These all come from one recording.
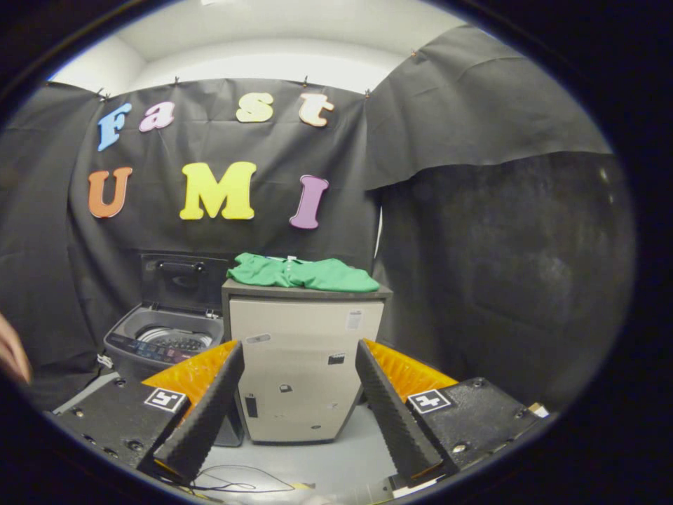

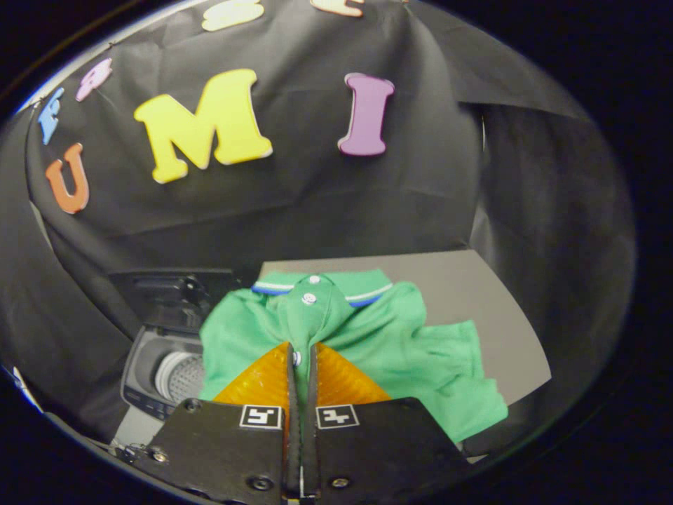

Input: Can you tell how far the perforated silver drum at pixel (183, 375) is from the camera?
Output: 16.8 in
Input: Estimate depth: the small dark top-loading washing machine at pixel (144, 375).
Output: 13.1 in
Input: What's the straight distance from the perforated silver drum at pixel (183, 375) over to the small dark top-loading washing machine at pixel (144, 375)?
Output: 4.8 in
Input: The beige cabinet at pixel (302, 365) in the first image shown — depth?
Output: 20.3 in
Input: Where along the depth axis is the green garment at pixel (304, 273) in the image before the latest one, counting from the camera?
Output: 21.0 in
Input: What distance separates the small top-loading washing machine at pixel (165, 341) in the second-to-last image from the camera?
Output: 22.2 in
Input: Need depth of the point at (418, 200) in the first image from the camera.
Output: 32.3 in
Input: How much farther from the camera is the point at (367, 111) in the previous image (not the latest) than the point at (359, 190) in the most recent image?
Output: 12.9 in
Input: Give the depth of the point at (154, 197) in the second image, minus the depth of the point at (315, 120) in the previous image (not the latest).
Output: -17.5 in
